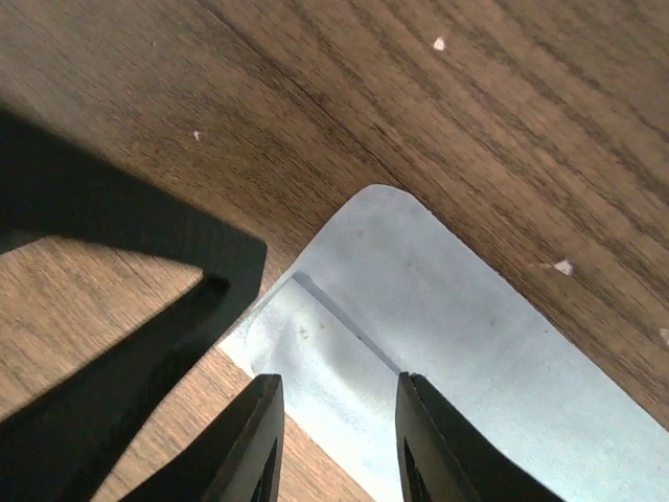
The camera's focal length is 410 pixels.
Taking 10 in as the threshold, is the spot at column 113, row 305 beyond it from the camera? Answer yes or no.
No.
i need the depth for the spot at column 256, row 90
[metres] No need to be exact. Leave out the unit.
0.12
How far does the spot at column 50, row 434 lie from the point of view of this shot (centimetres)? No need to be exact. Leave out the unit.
5
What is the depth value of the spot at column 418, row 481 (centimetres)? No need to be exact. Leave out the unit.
8
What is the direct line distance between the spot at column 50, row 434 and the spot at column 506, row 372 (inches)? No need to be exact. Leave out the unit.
4
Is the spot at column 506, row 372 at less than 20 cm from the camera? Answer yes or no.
Yes.
